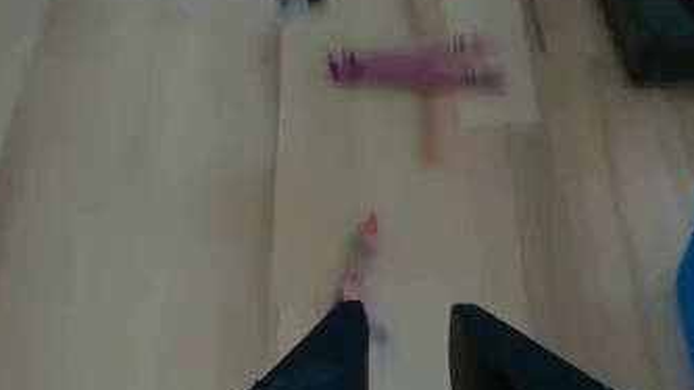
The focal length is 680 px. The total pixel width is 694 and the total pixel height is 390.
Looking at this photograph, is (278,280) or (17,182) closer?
(278,280)

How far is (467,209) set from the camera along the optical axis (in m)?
0.322

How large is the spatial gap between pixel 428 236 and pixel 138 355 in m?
0.137

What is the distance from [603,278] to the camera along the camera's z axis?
11.89 inches

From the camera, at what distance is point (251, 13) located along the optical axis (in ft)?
1.292

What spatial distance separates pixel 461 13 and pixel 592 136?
0.350 feet

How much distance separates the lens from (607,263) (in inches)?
12.05

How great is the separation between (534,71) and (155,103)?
7.99 inches

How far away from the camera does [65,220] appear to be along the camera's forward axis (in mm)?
318

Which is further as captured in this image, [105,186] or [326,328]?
[105,186]

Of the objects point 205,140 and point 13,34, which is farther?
point 13,34

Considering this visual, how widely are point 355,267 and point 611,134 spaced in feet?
0.501

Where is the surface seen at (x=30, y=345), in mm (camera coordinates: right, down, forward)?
(-134, 64, 285)

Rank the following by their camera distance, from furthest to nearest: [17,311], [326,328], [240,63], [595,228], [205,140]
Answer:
[240,63] > [205,140] > [595,228] > [17,311] > [326,328]

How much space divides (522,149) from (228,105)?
0.152 m

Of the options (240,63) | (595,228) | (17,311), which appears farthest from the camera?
(240,63)

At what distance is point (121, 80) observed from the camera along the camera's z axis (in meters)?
0.365

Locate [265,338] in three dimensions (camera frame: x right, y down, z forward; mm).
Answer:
(-34, 61, 286)

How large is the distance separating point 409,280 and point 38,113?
0.211 meters

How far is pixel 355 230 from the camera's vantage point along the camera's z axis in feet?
1.035

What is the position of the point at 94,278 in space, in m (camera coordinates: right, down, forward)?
(-0.112, 0.037, 0.302)

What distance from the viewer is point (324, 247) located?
0.310 m

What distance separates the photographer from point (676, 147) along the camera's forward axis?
1.123 feet
